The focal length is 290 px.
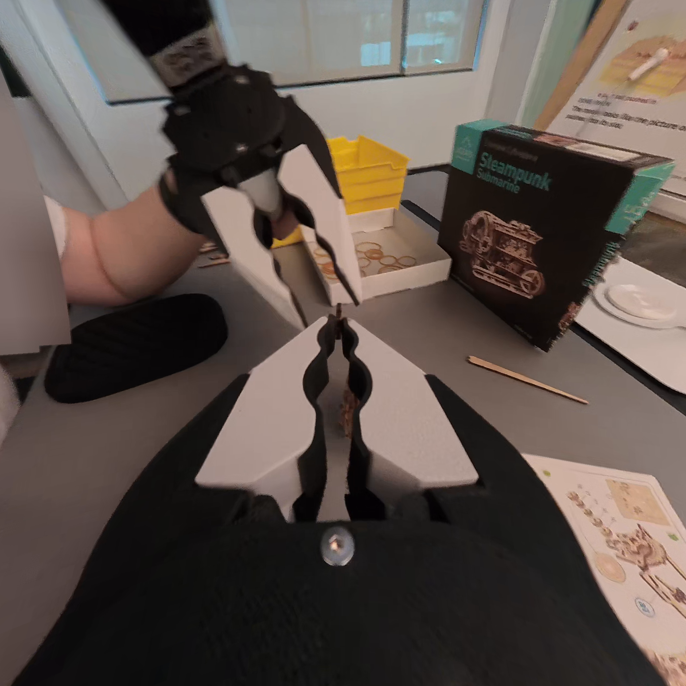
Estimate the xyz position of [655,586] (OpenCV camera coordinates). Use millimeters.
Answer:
(182, 142, 173)

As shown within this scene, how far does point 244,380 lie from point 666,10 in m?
0.43

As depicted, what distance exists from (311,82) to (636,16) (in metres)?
2.74

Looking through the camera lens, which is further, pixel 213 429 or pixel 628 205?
pixel 628 205

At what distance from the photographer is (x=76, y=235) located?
0.33 metres

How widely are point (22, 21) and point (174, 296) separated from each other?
2.61 meters

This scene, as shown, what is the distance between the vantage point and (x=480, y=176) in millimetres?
308

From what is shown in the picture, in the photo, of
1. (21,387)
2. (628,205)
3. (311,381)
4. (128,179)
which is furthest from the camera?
(128,179)

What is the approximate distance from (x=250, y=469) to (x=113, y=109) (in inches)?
116.22

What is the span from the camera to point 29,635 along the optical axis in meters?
0.18

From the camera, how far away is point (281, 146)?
0.595 feet

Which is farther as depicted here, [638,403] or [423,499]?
[638,403]

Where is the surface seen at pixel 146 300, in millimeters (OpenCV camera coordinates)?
(-281, -61, 417)

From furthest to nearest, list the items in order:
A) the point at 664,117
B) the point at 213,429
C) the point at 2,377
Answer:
1. the point at 2,377
2. the point at 664,117
3. the point at 213,429

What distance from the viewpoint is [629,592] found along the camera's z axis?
0.560 ft

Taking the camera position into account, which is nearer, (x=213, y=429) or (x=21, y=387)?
(x=213, y=429)

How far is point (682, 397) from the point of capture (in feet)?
0.88

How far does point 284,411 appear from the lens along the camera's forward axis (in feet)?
0.27

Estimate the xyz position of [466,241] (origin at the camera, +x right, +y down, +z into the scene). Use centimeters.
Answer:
(15.0, -12.4, 35.8)

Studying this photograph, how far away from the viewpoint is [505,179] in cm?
28.3

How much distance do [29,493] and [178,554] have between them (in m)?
0.30

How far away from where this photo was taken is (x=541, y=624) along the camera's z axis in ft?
0.14

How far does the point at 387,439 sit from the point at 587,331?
14.52 inches
